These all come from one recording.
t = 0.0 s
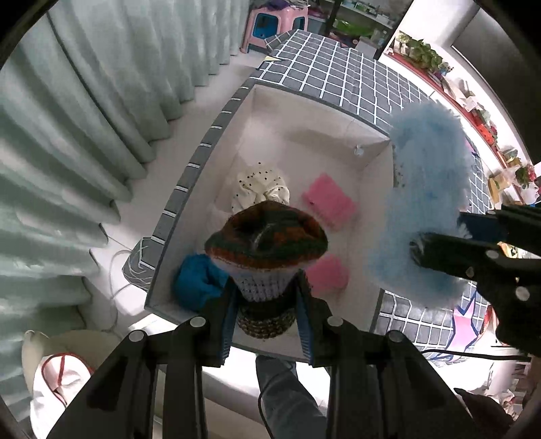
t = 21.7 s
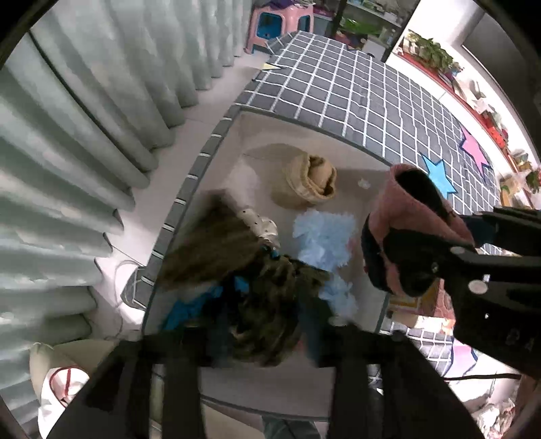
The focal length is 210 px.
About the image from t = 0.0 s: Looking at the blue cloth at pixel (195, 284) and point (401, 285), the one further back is the blue cloth at pixel (195, 284).
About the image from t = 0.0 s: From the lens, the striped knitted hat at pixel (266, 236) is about 96 mm away.
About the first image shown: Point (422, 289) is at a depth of 81 mm.
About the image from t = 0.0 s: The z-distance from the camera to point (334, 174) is 296 mm.
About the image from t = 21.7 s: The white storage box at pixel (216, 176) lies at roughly 209 mm from the camera.
